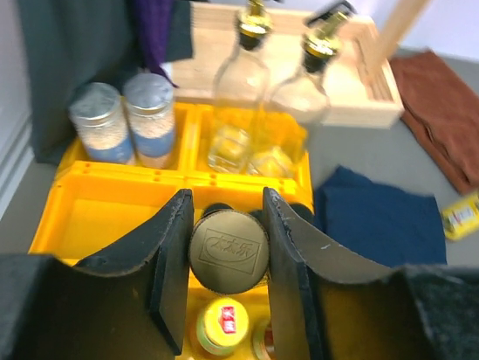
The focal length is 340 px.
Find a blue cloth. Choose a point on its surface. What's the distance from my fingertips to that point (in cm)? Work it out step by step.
Where the fingertips would meet: at (228, 197), depth ≈ 14.9 cm
Blue cloth: at (391, 226), depth ≈ 47.1 cm
Ahead = object depth - fingertip depth = 47.1 - 14.9 = 32.2 cm
Right of the fingertips ≈ 22.9 cm
Down from the fingertips ≈ 8.3 cm
Total distance = √(ahead² + right² + down²) = √(32.2² + 22.9² + 8.3²) = 40.4 cm
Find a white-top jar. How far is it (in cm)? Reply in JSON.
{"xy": [96, 114], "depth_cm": 37.7}
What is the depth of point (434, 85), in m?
0.659
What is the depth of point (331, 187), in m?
0.494
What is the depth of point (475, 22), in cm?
66.5
